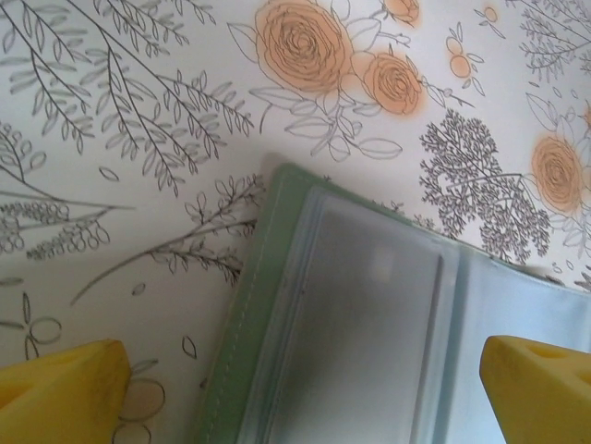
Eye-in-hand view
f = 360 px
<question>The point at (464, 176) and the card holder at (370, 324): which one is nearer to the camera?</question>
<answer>The card holder at (370, 324) is nearer the lens.</answer>
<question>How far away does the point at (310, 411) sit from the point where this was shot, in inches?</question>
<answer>4.2 inches or so.</answer>
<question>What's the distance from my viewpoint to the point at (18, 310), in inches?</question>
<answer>Looks like 3.5 inches.</answer>
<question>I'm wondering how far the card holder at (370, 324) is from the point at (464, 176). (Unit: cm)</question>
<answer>It's about 8.3 centimeters.</answer>
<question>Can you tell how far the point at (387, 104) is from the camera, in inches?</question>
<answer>Approximately 5.8 inches.</answer>
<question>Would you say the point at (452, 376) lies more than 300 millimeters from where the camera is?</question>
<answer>No</answer>
